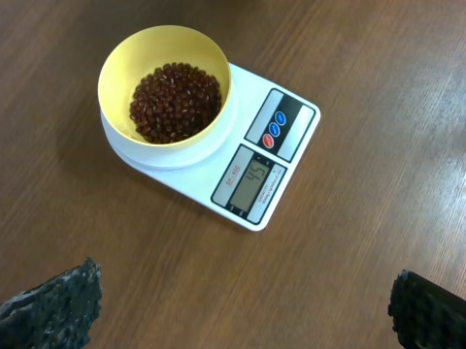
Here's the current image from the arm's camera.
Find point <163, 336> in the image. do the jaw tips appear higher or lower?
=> higher
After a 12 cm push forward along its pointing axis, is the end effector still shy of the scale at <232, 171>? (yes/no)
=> yes
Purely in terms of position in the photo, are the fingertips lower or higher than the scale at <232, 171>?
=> lower
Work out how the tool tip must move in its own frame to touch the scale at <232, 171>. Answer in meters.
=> 0.019 to the left, 0.067 down, 0.222 forward
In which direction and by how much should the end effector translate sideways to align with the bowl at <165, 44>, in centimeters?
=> 8.4 to the left
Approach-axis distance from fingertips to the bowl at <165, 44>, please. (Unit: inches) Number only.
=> 10.4
